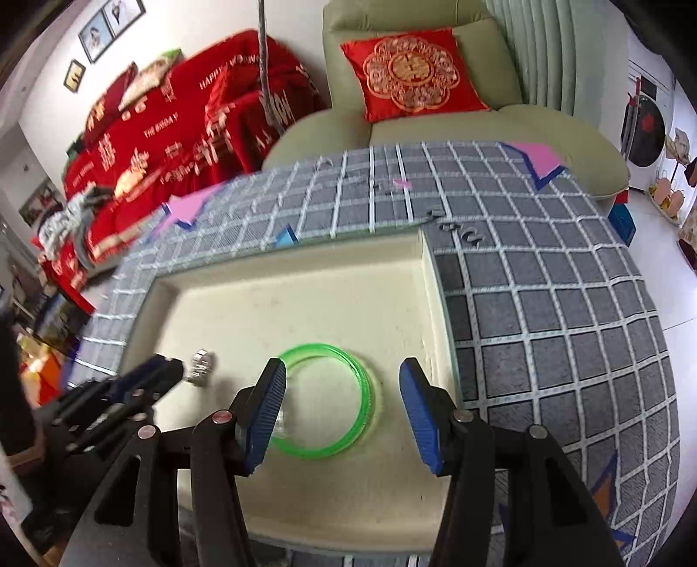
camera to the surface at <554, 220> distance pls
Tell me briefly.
Roughly 8.2 inches.
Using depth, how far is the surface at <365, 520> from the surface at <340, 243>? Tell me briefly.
7.8 inches or so.
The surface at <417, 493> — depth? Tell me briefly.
4.8 inches or so.
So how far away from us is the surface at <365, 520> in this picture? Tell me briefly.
Approximately 4.6 inches.
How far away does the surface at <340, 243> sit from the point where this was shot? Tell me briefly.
Estimated at 8.2 inches.
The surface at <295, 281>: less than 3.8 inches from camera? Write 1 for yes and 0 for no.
0
